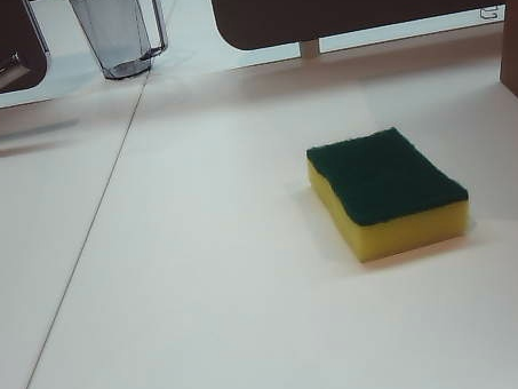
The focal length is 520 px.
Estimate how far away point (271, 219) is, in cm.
36.3
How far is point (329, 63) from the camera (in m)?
0.59
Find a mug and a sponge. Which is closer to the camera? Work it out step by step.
Mug: at (120, 28), depth ≈ 61.9 cm
Sponge: at (390, 192), depth ≈ 31.7 cm
Compare the depths: 31.7 < 61.9
Closer: sponge
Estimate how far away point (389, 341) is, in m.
0.26
